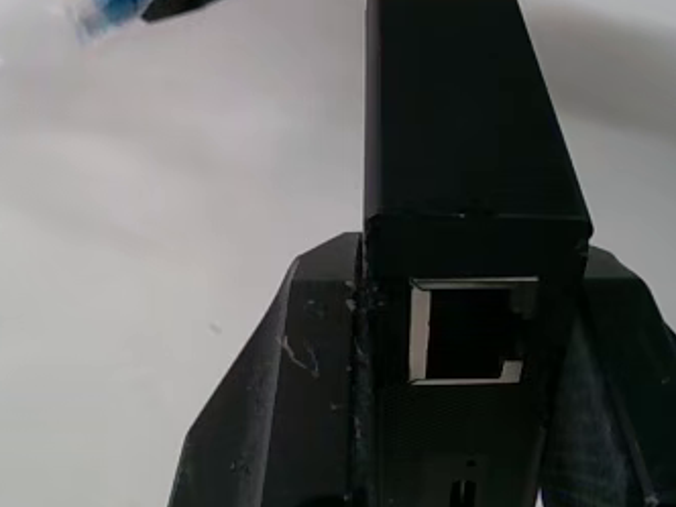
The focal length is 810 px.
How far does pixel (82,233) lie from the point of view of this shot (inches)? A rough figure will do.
9 in

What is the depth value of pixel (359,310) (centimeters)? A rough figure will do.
8 cm

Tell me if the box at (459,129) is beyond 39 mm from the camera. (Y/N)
Y

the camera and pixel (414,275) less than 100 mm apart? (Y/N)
Y

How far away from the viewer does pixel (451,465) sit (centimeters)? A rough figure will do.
9 cm

